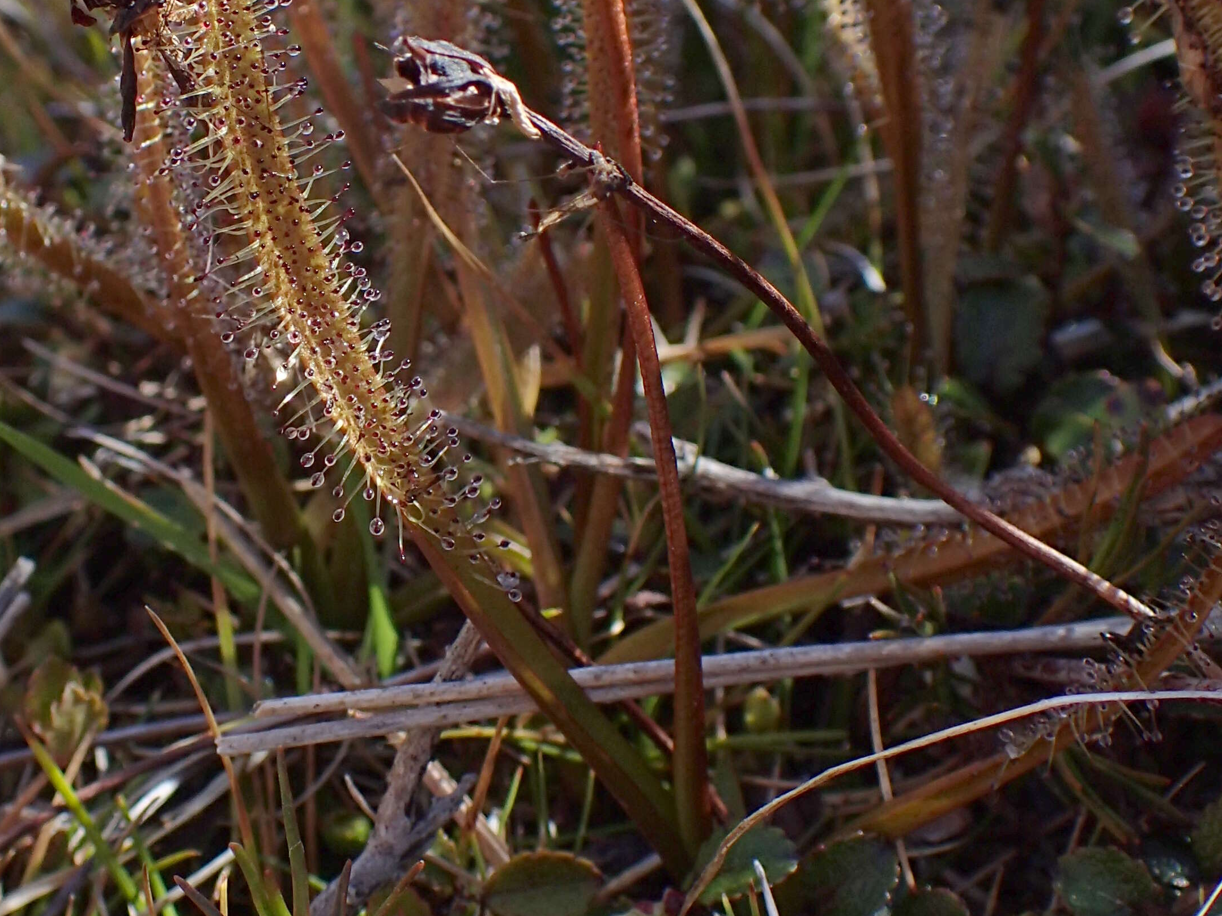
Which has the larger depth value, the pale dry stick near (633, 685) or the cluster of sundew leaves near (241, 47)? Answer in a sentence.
Of the pale dry stick near (633, 685) and the cluster of sundew leaves near (241, 47), the more remote from the camera is the pale dry stick.
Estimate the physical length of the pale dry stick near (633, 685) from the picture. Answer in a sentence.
In real life, the pale dry stick near (633, 685) is about 2.1 inches long.
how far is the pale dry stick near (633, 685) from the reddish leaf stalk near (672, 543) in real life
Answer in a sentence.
Measured in 3D, the distance from the reddish leaf stalk near (672, 543) to the pale dry stick near (633, 685) is 0.6 inches.
